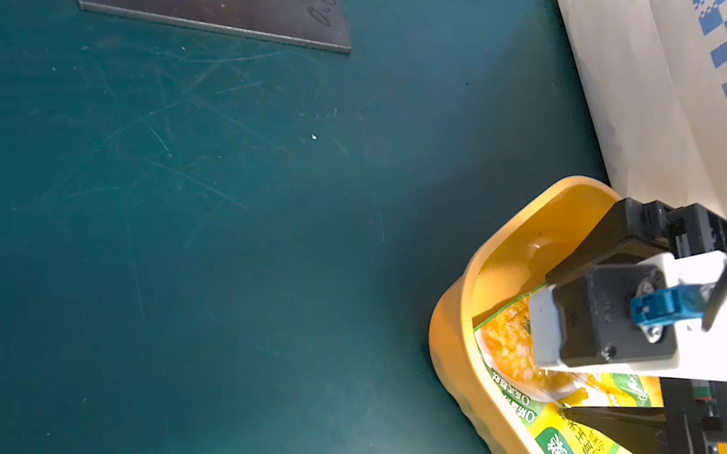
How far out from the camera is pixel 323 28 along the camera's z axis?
10.98 inches

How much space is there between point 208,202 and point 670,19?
348 millimetres

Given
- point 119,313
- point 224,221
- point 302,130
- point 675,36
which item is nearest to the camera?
point 119,313

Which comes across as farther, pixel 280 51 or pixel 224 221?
pixel 280 51

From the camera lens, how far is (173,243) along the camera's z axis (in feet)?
0.699

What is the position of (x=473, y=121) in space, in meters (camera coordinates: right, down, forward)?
(0.084, -0.072, 0.298)

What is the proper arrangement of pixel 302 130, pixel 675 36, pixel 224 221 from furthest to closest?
pixel 675 36 > pixel 302 130 > pixel 224 221

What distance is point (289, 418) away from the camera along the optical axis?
0.651 ft

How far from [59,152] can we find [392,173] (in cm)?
16.1

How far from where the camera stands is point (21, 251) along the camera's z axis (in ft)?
0.645

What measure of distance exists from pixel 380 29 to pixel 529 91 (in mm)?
130

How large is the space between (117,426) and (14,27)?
17.8 centimetres

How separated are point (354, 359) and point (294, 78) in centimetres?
16.2

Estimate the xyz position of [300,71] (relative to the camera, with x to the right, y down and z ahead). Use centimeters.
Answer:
(-3.5, -8.7, 26.7)

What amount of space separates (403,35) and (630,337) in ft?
0.823

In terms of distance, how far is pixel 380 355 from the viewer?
22.0cm

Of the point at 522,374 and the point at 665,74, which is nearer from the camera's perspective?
the point at 522,374

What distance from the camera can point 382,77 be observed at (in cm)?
28.5

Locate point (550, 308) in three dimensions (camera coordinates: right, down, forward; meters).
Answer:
(0.079, 0.032, 0.153)

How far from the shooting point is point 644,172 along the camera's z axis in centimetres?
30.0

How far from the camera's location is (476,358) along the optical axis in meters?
0.166

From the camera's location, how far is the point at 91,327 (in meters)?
0.193
